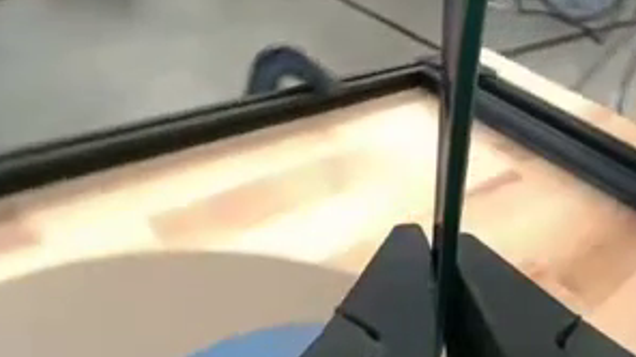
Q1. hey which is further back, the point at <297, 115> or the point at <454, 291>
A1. The point at <297, 115>

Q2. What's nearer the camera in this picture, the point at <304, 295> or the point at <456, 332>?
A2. The point at <456, 332>

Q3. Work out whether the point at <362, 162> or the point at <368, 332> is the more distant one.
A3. The point at <362, 162>

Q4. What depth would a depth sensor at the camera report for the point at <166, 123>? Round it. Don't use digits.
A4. Forty-nine centimetres

